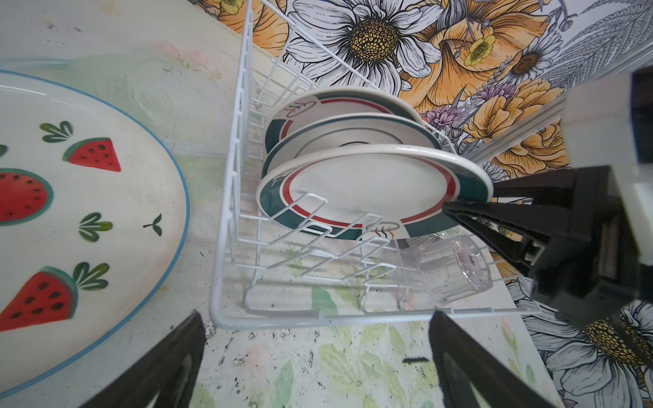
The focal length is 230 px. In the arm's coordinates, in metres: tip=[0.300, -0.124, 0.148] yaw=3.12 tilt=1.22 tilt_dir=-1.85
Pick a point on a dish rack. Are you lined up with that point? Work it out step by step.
Dish rack: pixel (280, 288)
Spot straight below the gripper: (218, 361)
Offset right in the picture: about 0.048 m
Offset up in the picture: about 0.061 m
Picture right, in the arm's axes = (cos(yaw), sin(yaw)) = (cos(3.12), sin(3.12)) = (-1.000, 0.022)
Picture up, in the arm's axes = (-sin(yaw), cos(yaw)) = (-0.022, -1.000)
Move = offset right * picture right + offset up * picture up = 0.048 * (-1.000, 0.022) + 0.061 * (-0.022, -1.000) = (-0.049, -0.060) m
New position = tip + move = (0.300, -0.124) + (-0.049, -0.060) = (0.251, -0.184) m
Distance to move = sqrt((-0.049)^2 + (-0.060)^2) = 0.077 m
Lined up (within 0.02 m)? 0.077 >= 0.02, so no
